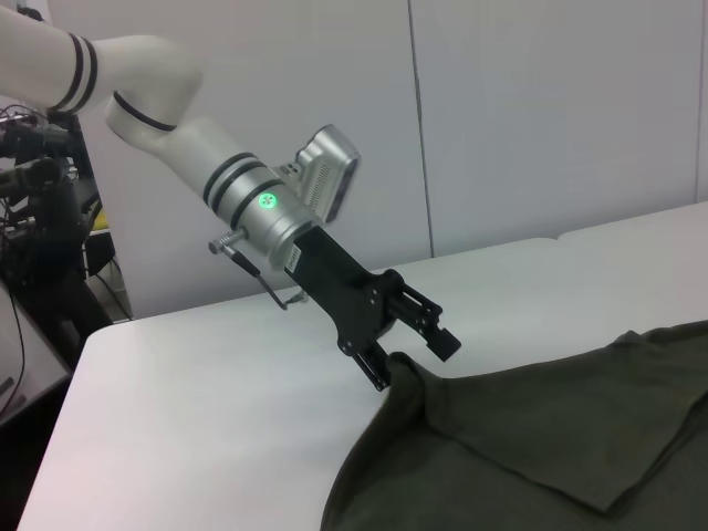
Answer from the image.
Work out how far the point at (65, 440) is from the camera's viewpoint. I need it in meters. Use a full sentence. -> The point at (65, 440) has a depth from the camera of 0.590 meters.
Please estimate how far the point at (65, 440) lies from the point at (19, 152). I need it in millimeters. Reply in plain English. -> Straight-line distance, the point at (65, 440) to the point at (19, 152): 1360 millimeters.
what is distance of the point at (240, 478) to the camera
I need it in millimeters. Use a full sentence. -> The z-distance from the camera to the point at (240, 478) is 502 millimeters.
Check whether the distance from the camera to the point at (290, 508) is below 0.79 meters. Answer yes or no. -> yes
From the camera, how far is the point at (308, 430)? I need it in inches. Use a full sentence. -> The point at (308, 430) lies at roughly 21.7 inches from the camera.
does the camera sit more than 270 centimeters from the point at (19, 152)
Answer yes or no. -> no
